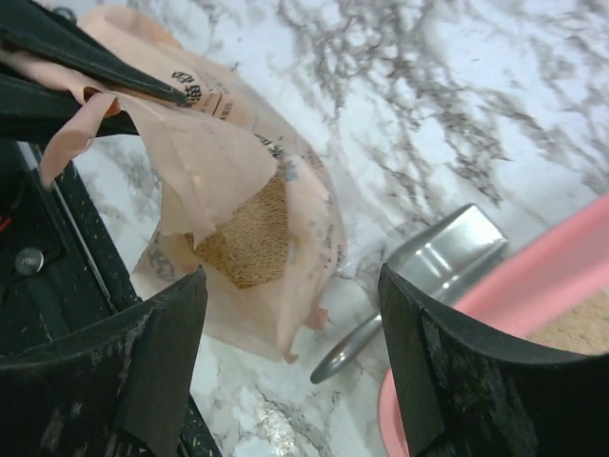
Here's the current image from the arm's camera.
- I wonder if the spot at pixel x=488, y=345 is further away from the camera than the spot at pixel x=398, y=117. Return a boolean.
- false
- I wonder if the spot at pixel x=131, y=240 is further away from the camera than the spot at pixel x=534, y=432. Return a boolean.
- true
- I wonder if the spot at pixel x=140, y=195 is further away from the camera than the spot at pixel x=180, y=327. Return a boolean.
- true
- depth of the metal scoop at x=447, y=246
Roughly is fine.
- about 390 mm
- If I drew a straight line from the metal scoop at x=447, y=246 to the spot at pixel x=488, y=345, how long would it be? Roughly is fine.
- about 333 mm
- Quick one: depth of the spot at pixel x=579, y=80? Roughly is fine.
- about 430 mm
